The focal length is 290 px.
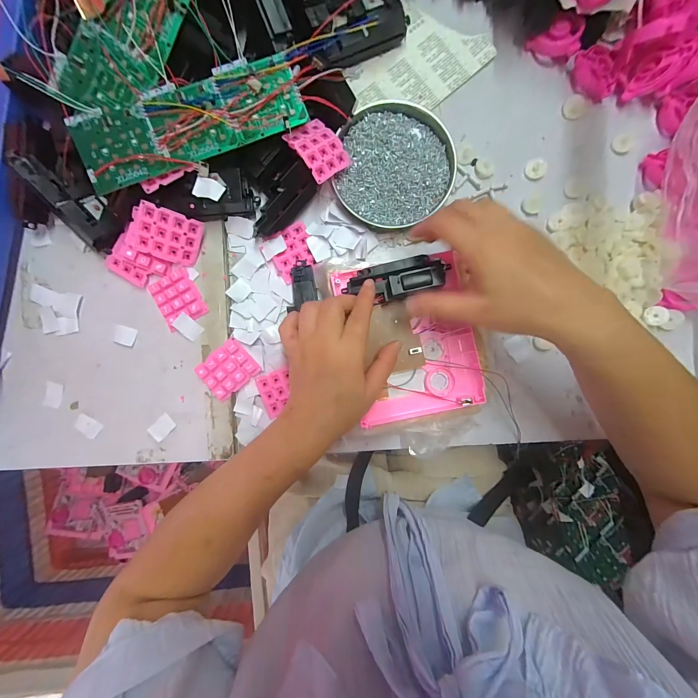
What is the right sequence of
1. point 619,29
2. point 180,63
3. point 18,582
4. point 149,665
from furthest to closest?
1. point 18,582
2. point 619,29
3. point 180,63
4. point 149,665

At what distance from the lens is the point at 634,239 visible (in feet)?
1.10

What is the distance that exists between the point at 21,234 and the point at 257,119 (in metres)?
0.30

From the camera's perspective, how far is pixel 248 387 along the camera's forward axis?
34.4cm

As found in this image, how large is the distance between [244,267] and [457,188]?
0.27 metres

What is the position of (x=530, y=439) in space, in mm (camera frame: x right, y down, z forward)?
(219, 108, 353)

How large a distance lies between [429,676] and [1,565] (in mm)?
1298

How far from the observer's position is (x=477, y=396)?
0.30 meters

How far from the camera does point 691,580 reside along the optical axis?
0.652ft

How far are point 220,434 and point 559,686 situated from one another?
335 mm

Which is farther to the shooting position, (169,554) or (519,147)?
(519,147)

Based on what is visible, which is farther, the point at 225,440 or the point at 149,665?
the point at 225,440

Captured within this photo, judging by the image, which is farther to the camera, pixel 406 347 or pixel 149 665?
pixel 406 347

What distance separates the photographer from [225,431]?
1.109ft

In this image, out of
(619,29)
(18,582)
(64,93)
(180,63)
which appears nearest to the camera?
(64,93)

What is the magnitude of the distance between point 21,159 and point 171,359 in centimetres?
23.0

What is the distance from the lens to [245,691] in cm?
19.0

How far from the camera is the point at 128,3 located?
10.19 inches

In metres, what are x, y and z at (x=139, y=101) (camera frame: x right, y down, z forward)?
(-0.200, -0.236, 0.281)

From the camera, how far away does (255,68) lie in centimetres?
28.5

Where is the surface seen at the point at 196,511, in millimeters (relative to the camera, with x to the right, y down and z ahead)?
(-132, 141, 255)

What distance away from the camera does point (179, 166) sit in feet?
0.95

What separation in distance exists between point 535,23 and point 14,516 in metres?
1.58
